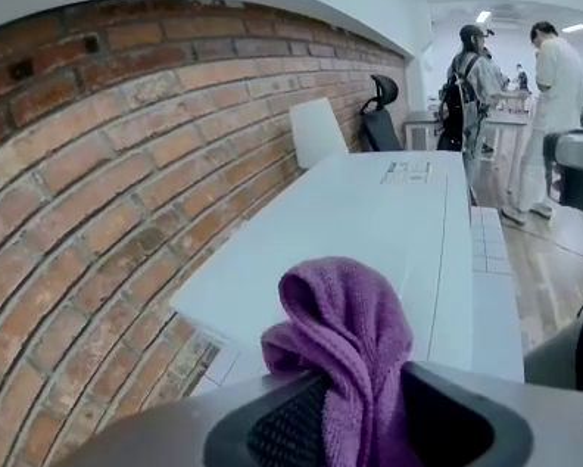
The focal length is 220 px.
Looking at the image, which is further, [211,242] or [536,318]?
[536,318]

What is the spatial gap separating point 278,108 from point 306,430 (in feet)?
2.43

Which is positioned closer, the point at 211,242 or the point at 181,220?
the point at 181,220

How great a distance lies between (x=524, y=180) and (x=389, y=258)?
1941 mm

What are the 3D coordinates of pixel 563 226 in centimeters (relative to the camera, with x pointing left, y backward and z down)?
(-226.8, -99.9, -13.7)

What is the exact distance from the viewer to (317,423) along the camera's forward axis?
8.1 centimetres

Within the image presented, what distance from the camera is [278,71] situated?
0.63 meters

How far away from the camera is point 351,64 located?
3.318 feet

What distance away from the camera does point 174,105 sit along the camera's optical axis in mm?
419

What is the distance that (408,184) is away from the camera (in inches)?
11.03

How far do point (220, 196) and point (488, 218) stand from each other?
2.434 feet

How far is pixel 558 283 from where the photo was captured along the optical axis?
0.72 meters

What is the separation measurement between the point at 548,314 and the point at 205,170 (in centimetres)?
168.7

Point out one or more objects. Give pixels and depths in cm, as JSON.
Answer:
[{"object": "cloth", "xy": [349, 395], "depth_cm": 8.1}]

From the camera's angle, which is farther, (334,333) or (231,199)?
(231,199)

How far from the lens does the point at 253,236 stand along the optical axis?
306mm

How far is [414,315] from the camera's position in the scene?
0.13 metres

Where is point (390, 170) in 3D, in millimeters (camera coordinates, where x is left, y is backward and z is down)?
(-158, -337, -109)
